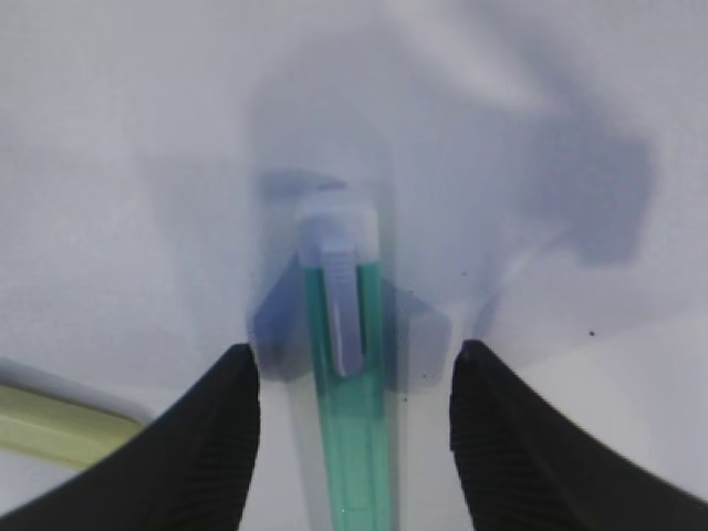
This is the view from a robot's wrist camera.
Q: how far away is the slim teal-green plastic knife at (352, 387) from the camera in this shot
Give it in cm. Tell me briefly.
A: Looks like 11.6 centimeters.
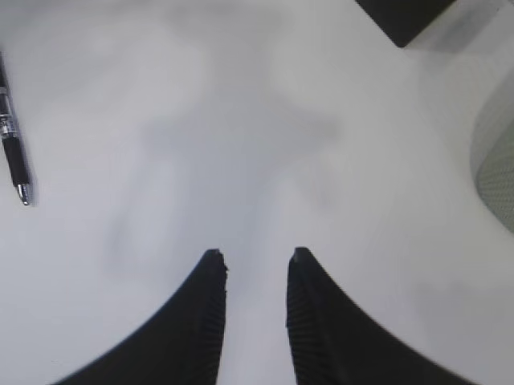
Q: how far away is the pen at (14, 151) from the camera in this shot
Give it in cm. Tell me briefly.
A: Looks like 31.0 centimeters.
